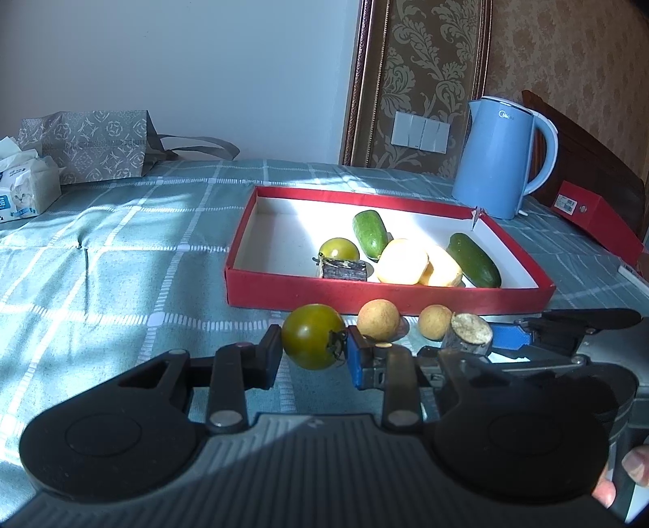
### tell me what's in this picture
a black gripper is reaching over a checked cloth toward some fruit and vegetables in and around a shallow box, with a kettle, a tissue pack and a bag farther back.

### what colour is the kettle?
light blue

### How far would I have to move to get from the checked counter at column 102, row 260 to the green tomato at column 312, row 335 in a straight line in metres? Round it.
0.23 m

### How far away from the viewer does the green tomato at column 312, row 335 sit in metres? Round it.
0.13 m

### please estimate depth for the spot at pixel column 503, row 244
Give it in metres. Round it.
0.33 m

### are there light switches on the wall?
yes, there's a white switch panel on the patterned part of the wall.

